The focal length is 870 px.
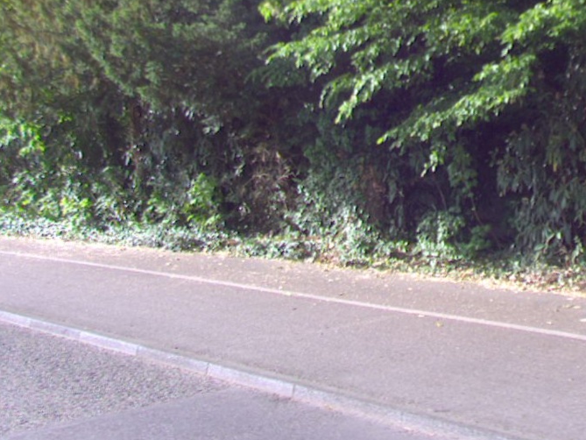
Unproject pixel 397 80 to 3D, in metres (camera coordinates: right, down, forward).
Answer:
(1.29, -1.66, 10.64)

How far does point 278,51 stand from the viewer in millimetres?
13383

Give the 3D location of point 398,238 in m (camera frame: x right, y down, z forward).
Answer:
(1.53, 0.27, 12.49)

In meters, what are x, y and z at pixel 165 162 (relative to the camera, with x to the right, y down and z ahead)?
(-2.30, -1.06, 16.87)

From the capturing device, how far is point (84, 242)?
17671mm

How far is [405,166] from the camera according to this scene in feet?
41.6

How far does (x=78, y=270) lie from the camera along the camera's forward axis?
13.6 metres

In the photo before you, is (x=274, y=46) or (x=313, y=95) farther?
(x=313, y=95)

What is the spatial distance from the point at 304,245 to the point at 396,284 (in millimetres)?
2877

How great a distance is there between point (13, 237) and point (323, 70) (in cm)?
980

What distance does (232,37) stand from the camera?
1199 centimetres

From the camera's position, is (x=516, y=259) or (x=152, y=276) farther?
(x=152, y=276)

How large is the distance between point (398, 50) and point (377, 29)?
1.45 meters

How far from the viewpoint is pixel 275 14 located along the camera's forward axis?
38.1 feet

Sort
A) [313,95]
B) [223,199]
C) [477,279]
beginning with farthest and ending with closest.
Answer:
1. [223,199]
2. [313,95]
3. [477,279]

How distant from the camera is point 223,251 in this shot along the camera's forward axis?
14595 mm

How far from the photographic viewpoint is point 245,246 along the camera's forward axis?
48.0 feet

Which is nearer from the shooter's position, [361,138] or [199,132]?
[361,138]

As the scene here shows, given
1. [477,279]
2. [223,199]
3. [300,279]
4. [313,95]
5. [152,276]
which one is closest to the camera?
[477,279]

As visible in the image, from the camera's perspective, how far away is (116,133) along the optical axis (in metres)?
20.9

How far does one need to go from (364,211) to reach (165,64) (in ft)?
11.1

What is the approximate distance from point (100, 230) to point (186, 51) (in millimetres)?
7848

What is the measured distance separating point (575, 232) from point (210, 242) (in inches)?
268
